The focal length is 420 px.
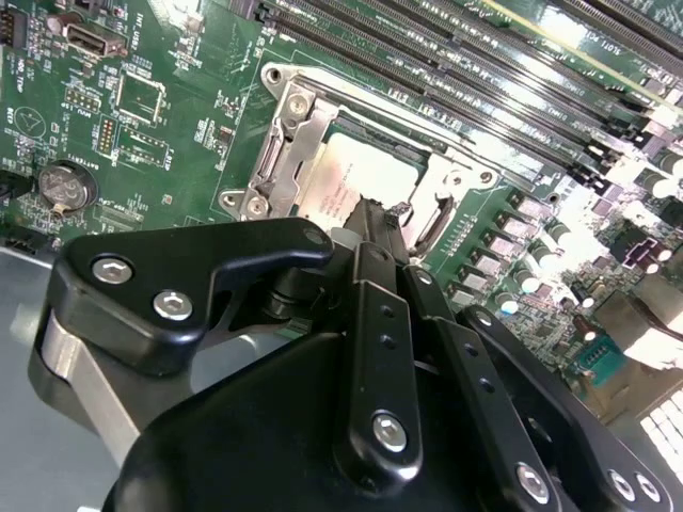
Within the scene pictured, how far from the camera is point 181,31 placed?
0.498ft

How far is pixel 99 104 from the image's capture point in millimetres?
166

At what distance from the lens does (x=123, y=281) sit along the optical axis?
71mm

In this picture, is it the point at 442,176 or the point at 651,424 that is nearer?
the point at 442,176

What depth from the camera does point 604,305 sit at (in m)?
0.206

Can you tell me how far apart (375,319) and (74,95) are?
0.510ft

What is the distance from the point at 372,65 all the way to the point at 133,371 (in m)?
0.130

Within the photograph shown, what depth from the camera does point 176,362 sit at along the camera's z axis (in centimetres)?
7.1

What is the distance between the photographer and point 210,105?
165 mm

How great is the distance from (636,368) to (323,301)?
0.181m

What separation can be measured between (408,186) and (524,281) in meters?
0.072

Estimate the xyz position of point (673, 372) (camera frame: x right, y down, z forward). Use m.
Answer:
(0.151, 0.054, 0.189)

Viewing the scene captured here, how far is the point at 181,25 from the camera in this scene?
15.1 cm

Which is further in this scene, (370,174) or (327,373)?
(370,174)

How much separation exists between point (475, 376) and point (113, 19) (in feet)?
0.549

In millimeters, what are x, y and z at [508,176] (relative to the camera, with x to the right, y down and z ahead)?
(70, -32, 176)

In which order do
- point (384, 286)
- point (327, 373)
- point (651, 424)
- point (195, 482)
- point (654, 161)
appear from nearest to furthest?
1. point (195, 482)
2. point (327, 373)
3. point (384, 286)
4. point (654, 161)
5. point (651, 424)

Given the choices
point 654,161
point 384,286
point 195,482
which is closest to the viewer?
point 195,482

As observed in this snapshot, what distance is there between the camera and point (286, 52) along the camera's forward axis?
0.154 meters

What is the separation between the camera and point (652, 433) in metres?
0.188

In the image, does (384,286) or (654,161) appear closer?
(384,286)

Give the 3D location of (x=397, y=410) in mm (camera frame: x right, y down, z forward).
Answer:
(9, 25, 68)

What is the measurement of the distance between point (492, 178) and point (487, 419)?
0.408 ft
